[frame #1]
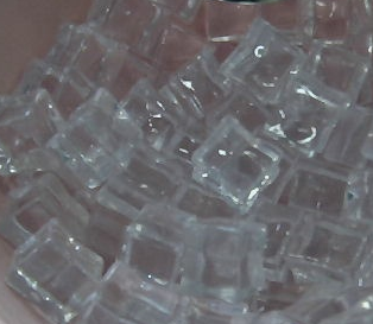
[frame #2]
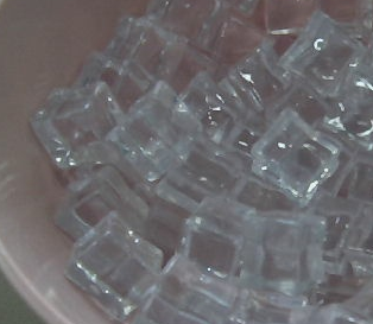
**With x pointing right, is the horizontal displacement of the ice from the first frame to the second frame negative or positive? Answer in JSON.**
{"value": "positive"}

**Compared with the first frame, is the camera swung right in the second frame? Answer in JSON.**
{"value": "no"}

